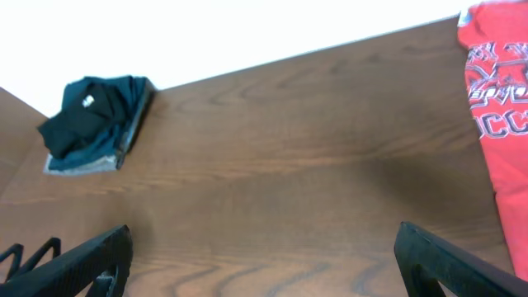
In camera terms, the target is the small white logo at (88, 100): what left/right, up/down and forward/back move should the cloth at (493, 23) make to get there? -> 36.7in left, then 4.7in down, then 7.4in forward
With the black fabric at (70, 130) as the goal, is the required motion of the cloth at (493, 23) to the left or to the right in the image? -> left
